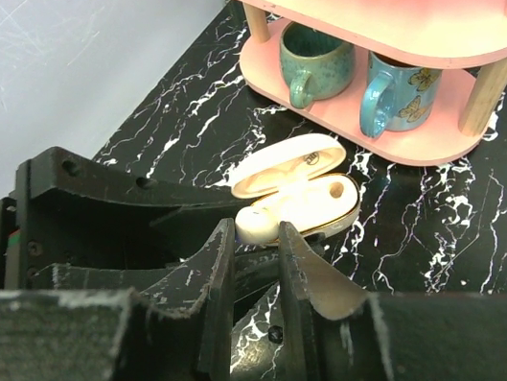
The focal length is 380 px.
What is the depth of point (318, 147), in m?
0.16
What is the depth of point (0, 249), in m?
0.13
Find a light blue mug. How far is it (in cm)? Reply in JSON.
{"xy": [402, 90], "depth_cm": 42.1}
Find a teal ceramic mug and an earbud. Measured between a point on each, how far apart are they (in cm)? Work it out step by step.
Teal ceramic mug: at (318, 61), depth ~ 47.2 cm
Earbud: at (256, 223), depth ~ 14.4 cm
Difference in the image plane ~ 18.2 cm
Depth difference = 47.2 - 14.4 = 32.8 cm
Total distance = sqrt(difference in the image plane**2 + depth difference**2) = sqrt(18.2**2 + 32.8**2) = 37.5 cm
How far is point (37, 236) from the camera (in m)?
0.13
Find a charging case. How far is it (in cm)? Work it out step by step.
Position in the image: (284, 173)
Edge pixels: (237, 197), (353, 180)
Size in the image = sqrt((353 - 237)**2 + (197 - 180)**2) = 117 px
Physical size ~ 5.3 cm
Distance = focal length * physical size / size in the image = 380 * 5.3 / 117 = 17.2 cm
